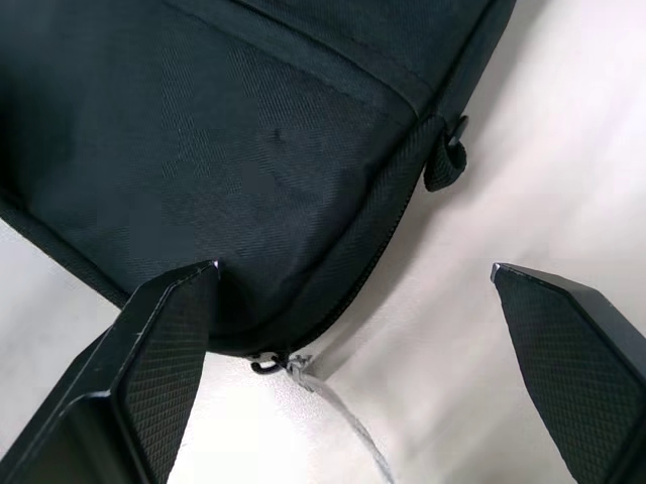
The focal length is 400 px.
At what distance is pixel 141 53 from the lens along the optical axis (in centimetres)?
12.0

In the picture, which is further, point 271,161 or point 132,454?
point 271,161

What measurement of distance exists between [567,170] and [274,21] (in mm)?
99

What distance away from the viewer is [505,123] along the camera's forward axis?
5.06 inches

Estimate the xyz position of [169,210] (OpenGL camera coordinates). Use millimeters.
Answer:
(-43, 8, -111)

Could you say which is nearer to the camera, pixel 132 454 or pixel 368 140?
pixel 132 454

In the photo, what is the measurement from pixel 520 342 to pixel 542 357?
1.0 centimetres

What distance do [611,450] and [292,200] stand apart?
0.261 feet

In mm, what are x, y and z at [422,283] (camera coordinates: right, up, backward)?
(32, -14, -126)

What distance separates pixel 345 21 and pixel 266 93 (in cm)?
2.9

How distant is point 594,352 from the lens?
6.5 centimetres

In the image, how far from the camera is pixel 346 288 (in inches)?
4.26

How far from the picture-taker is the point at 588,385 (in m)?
0.067

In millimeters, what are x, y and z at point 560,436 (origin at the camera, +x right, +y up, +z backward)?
(45, -37, -74)

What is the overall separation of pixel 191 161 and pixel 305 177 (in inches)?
1.35

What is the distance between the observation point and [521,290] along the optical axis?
0.090 m

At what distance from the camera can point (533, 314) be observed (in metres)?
0.085

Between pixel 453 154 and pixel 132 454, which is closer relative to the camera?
pixel 132 454

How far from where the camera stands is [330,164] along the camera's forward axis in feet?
0.322

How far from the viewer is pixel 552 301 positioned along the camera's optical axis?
0.077 m

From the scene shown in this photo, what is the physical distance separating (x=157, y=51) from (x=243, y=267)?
7.2cm
